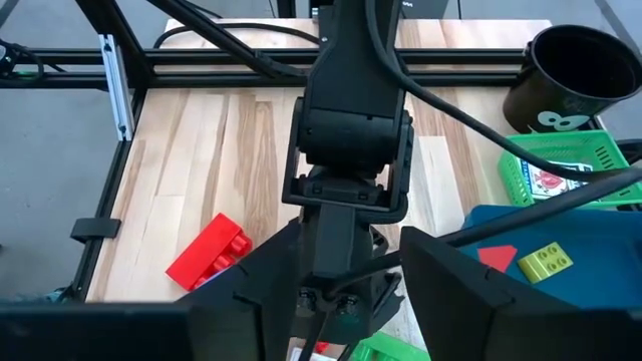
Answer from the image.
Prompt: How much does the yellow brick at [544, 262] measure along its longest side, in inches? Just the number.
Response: 2.3

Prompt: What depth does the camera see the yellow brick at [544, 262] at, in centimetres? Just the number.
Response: 40.6

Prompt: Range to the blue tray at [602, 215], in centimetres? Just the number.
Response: 40.6

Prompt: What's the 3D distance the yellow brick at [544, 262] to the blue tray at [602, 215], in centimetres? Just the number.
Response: 9.4

